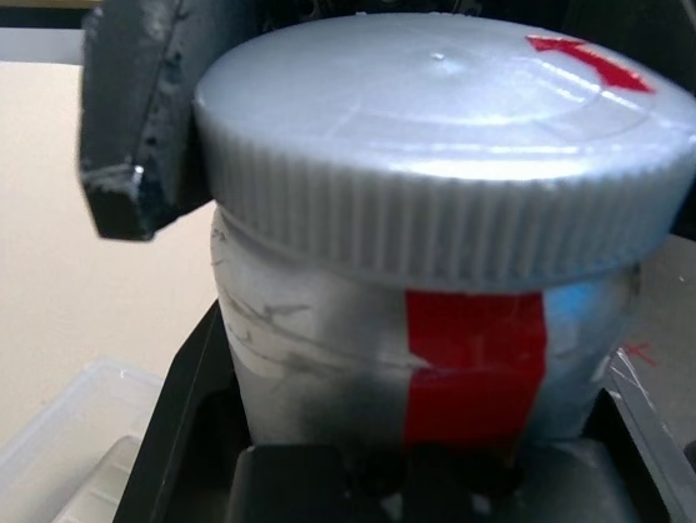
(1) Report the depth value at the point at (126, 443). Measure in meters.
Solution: 0.230 m
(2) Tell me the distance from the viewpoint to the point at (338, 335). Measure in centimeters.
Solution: 5.6 cm
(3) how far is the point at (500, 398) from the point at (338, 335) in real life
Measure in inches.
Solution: 0.8 in
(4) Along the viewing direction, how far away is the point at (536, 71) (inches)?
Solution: 2.3 in
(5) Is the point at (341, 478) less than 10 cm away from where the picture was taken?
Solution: Yes
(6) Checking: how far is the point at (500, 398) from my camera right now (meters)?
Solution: 0.059 m
